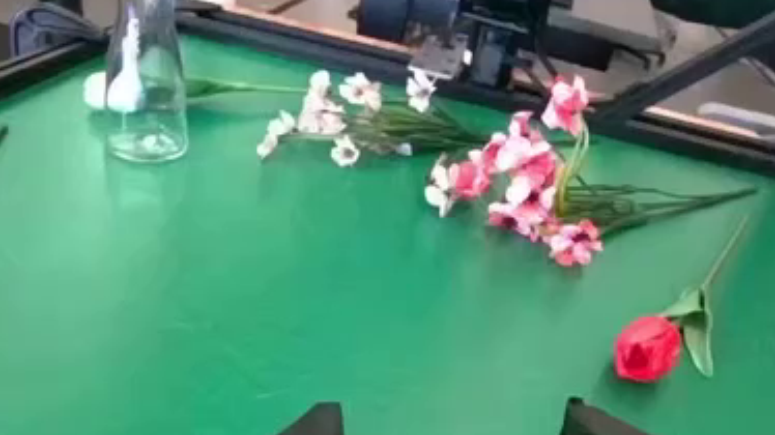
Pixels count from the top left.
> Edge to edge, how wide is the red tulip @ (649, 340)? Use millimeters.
Approximately 34 mm
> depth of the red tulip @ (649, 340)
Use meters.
Approximately 0.352 m
